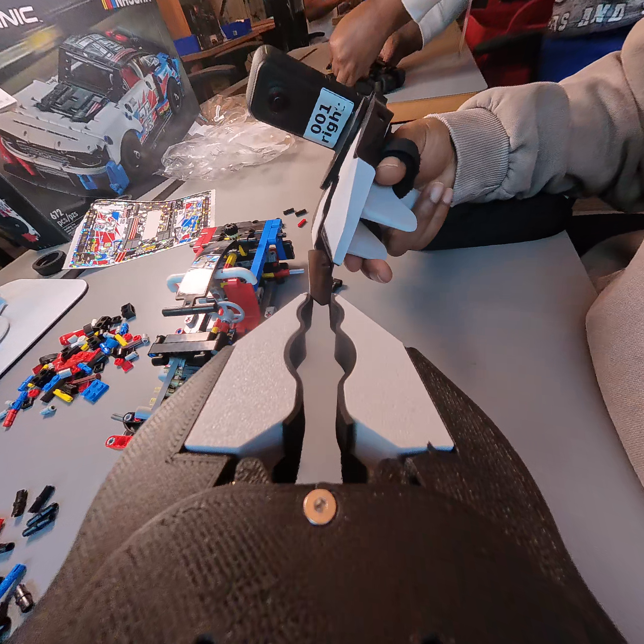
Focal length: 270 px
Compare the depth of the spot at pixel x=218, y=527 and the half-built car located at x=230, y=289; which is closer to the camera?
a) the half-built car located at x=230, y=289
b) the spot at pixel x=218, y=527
b)
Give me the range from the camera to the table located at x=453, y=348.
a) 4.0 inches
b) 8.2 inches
b)
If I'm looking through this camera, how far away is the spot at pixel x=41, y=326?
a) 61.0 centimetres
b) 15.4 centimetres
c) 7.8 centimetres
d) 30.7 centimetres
d)
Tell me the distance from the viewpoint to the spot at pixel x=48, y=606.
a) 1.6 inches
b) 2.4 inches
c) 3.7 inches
a)
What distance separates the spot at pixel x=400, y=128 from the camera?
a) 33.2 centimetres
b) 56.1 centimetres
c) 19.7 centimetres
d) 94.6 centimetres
c)
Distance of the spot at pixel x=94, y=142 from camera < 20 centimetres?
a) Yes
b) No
b)
